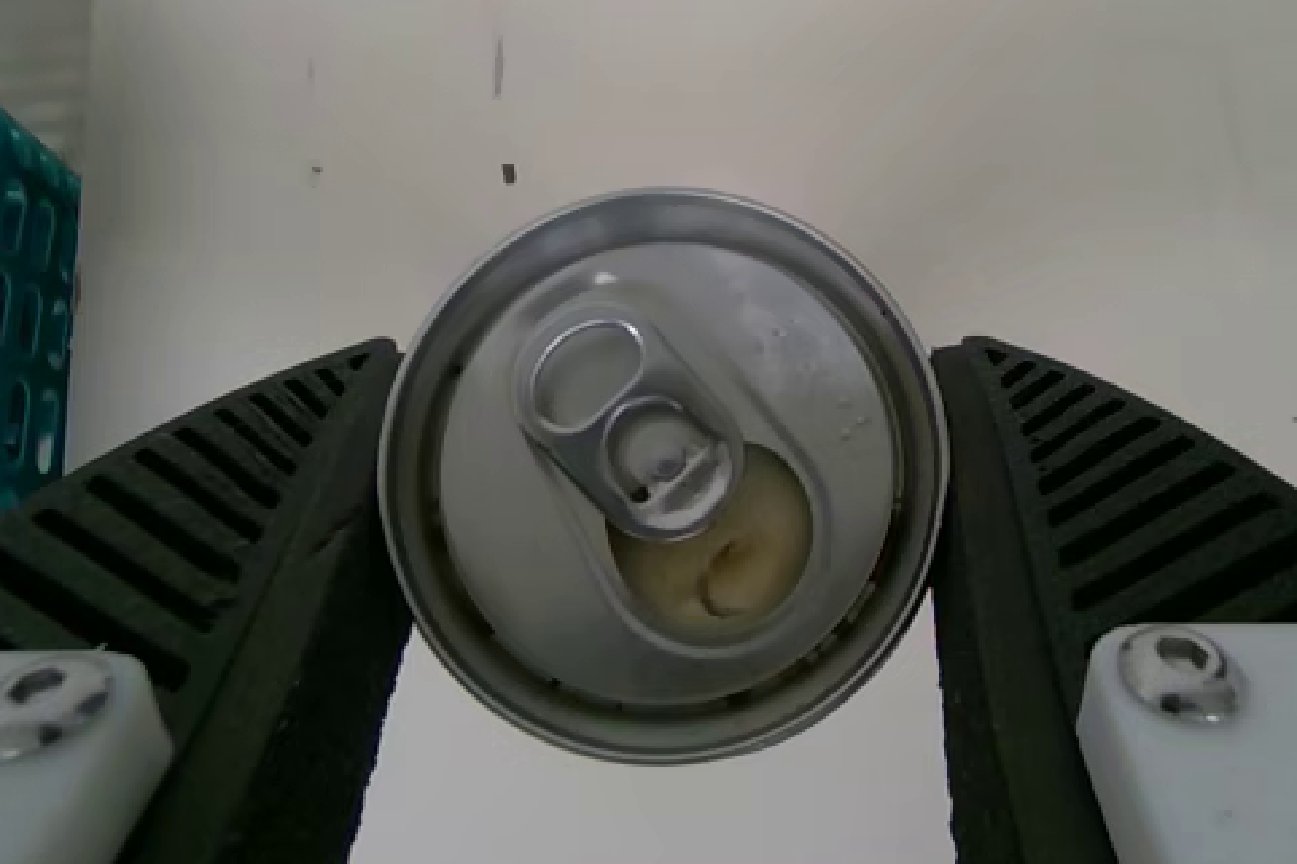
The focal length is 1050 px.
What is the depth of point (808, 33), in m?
0.34
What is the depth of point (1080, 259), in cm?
32.4
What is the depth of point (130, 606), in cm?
8.0
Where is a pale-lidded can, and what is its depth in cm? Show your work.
Position in the image: (663, 442)
Opposite edges: (592, 754), (731, 198)
Apparent span = √((731 - 592)² + (754 - 198)²) = 573 px
Actual span ≈ 5.6 cm
Distance = focal length × actual span / apparent span = 1050 × 5.6 / 573 = 10.3 cm
